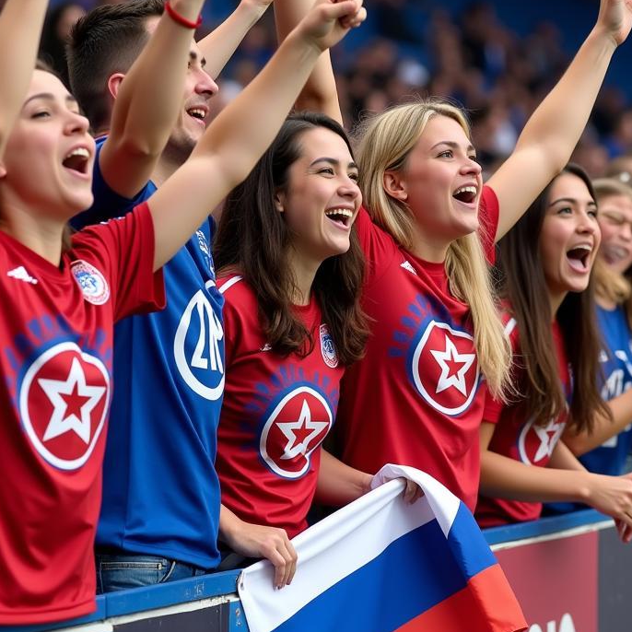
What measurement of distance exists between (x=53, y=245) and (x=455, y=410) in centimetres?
208

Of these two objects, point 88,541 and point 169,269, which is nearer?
point 88,541

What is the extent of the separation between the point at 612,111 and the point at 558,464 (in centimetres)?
2385

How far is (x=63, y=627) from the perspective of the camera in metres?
4.81

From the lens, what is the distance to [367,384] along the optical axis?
22.5 ft

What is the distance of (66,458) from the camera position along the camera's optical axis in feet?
15.5

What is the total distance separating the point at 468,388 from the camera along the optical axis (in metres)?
6.96

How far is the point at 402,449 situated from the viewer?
6827 mm

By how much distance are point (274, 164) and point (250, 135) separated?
1114 millimetres

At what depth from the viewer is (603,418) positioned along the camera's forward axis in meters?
8.26

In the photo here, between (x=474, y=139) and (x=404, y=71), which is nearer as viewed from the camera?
(x=474, y=139)

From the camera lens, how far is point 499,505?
8.05m

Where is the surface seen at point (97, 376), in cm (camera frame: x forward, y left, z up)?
(485, 37, -10)

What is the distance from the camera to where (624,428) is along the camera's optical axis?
337 inches

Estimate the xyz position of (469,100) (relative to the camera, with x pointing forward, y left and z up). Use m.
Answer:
(26.60, -1.42, 2.00)

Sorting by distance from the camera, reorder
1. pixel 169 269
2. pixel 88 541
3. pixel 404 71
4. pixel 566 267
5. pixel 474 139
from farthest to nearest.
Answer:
1. pixel 404 71
2. pixel 474 139
3. pixel 566 267
4. pixel 169 269
5. pixel 88 541

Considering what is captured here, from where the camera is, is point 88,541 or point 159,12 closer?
point 88,541

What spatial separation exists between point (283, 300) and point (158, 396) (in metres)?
0.74

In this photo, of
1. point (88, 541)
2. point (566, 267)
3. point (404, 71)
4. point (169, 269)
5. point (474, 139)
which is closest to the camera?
point (88, 541)

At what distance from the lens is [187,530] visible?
18.3 feet

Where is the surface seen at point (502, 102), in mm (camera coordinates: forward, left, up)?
(27774, -1807, 2065)

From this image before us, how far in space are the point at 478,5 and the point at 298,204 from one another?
89.0 ft

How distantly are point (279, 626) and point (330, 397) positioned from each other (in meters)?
0.72
